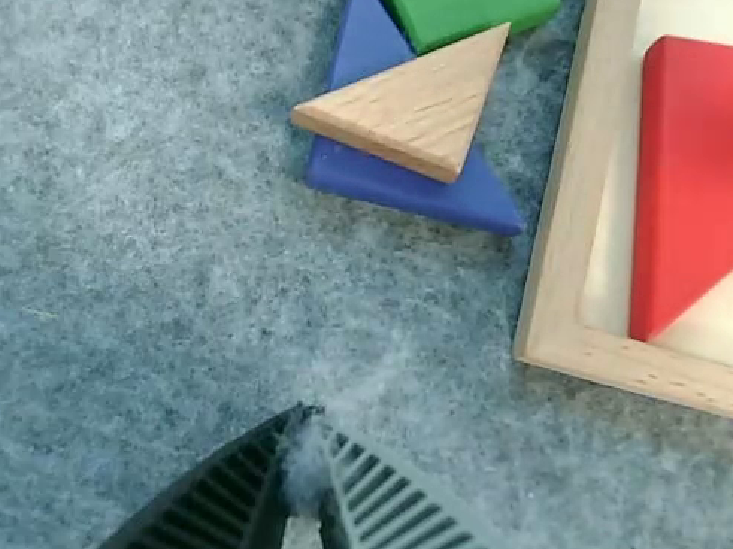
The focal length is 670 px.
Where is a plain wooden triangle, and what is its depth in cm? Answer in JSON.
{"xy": [412, 115], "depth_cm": 13.2}
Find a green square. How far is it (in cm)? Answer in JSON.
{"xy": [442, 3], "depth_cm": 14.5}
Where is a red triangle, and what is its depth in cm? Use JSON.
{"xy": [730, 127], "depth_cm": 14.6}
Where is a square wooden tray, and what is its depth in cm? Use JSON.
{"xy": [565, 336], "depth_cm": 13.7}
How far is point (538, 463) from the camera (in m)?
0.14
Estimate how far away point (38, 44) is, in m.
0.14
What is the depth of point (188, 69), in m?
0.15
